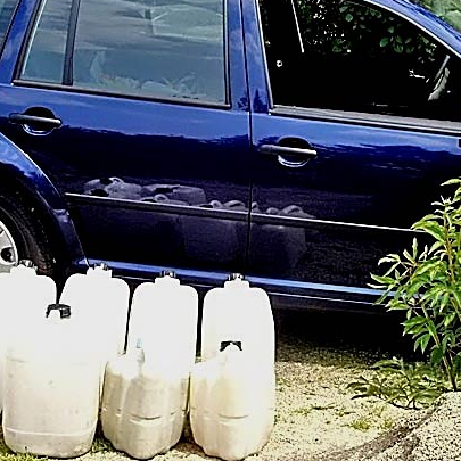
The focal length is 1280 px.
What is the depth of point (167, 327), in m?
4.871
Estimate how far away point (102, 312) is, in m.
4.912
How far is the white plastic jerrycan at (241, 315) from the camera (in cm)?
477.0
